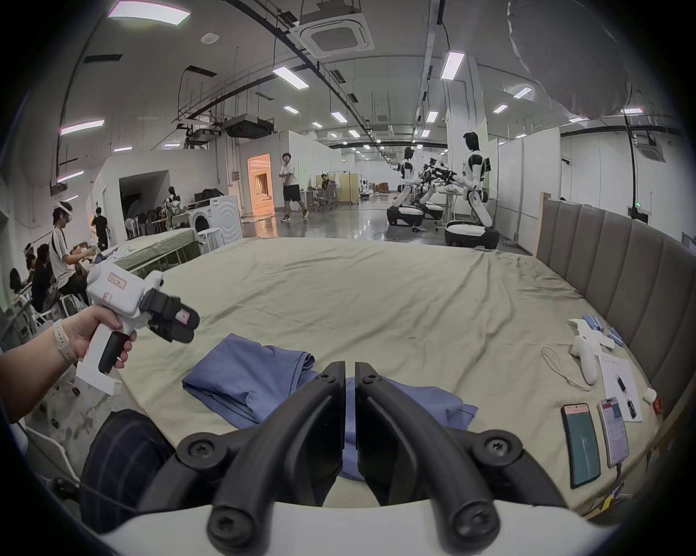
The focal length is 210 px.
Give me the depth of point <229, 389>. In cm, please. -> 26.3 cm.
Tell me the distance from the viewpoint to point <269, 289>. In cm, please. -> 62.3 cm.
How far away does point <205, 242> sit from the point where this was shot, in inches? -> 83.2 in.
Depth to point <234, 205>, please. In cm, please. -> 272.7 cm.
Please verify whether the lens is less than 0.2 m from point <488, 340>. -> No.
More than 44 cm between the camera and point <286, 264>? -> Yes.
